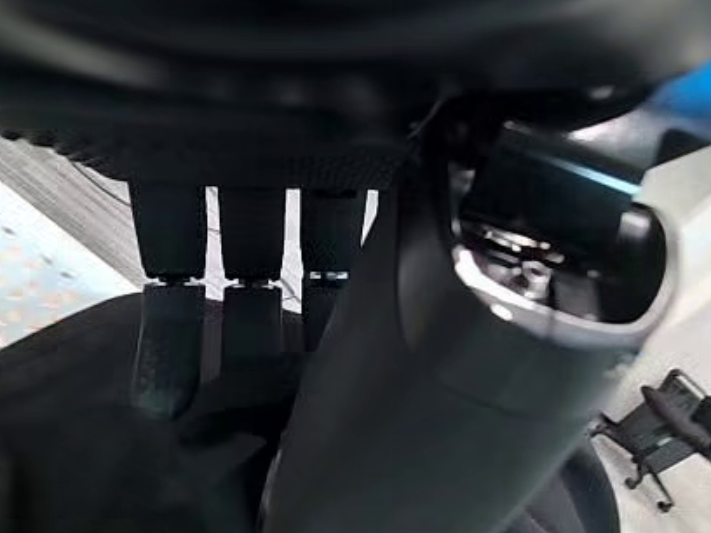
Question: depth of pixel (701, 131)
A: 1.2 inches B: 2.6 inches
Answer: B: 2.6 inches

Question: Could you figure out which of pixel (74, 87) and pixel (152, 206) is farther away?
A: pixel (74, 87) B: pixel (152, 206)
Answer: B: pixel (152, 206)

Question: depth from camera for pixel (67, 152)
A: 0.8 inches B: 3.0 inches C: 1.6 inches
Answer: B: 3.0 inches

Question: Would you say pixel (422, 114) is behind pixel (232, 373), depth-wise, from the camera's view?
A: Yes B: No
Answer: B: No

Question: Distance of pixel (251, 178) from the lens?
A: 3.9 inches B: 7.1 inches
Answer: A: 3.9 inches

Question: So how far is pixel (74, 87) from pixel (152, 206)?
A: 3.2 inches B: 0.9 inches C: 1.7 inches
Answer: A: 3.2 inches

